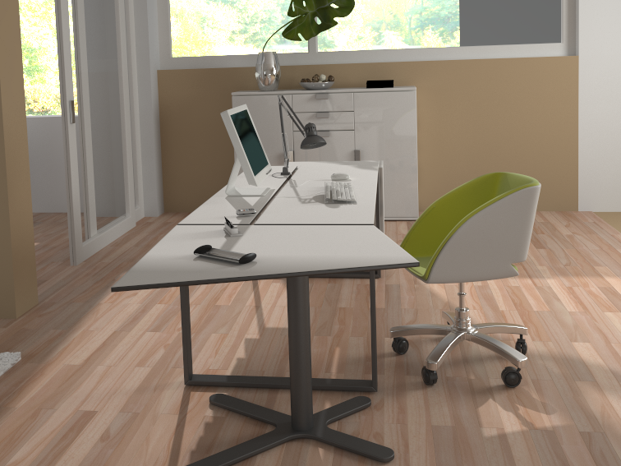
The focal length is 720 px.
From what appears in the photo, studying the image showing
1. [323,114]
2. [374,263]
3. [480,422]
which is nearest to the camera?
[374,263]

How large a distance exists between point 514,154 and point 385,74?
1.28m

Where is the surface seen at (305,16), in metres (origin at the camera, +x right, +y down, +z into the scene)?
(-0.04, -1.81, 5.92)

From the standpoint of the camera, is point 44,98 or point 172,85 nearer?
point 172,85

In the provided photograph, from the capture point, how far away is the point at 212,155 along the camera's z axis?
254 inches

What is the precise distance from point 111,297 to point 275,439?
1.94m

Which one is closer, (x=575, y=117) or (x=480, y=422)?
(x=480, y=422)

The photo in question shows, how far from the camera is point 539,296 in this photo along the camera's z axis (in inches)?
164

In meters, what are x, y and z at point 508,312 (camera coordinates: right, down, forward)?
(1.03, 0.40, 3.92)

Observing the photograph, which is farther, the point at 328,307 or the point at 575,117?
the point at 575,117

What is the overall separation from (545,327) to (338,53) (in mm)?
3338

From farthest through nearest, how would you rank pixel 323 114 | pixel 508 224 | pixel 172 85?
1. pixel 172 85
2. pixel 323 114
3. pixel 508 224

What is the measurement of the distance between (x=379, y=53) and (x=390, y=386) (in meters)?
3.76

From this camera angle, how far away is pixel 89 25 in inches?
199

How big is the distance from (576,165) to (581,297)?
2.33 meters

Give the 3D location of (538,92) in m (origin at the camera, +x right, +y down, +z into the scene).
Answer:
(1.90, -1.17, 6.03)

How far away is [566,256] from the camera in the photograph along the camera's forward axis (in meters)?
4.93

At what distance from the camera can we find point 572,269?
4.63 metres

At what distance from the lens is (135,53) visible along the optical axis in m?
6.09

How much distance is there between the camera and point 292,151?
5972 millimetres

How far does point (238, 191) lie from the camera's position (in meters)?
3.63

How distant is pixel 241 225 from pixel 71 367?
3.63ft

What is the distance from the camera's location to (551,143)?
6127 millimetres
